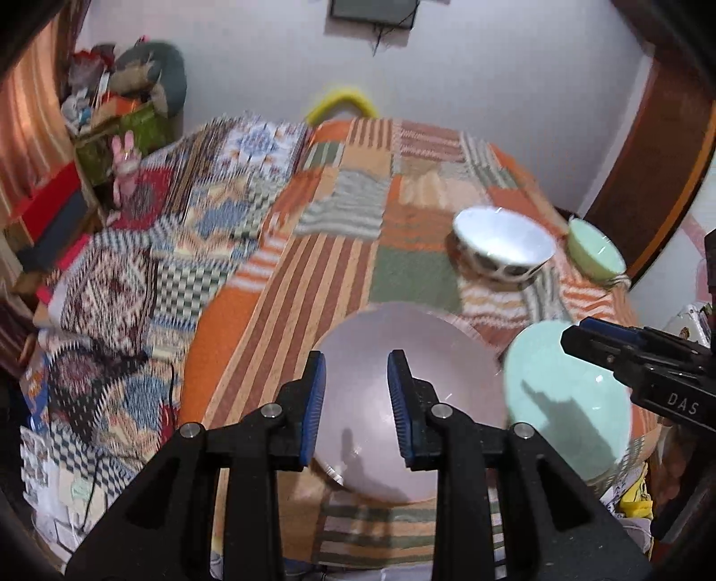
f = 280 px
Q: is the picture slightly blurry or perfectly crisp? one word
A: blurry
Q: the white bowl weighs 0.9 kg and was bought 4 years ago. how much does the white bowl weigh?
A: the white bowl weighs 0.9 kg.
Q: Does the gap between the lens and the plate located at 564,402 exceed 90 mm?
A: Yes
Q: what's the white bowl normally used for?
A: holding or serving food
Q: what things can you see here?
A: there's a white bowl, a green bowl, a pinkish plate, a mint plate, patchwork cloths, a pink bunny toy, a yellow curved object and a black gripper.
